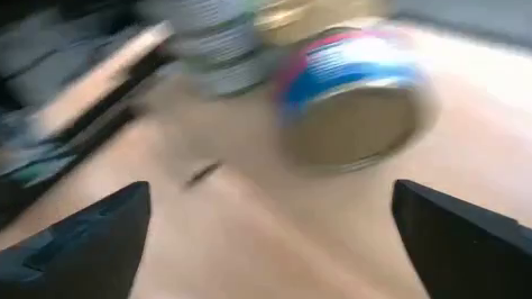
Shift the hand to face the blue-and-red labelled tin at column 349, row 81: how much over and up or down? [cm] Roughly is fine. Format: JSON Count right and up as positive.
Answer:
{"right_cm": 5, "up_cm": 1}
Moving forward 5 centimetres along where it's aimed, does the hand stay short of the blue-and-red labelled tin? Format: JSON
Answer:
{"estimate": true}
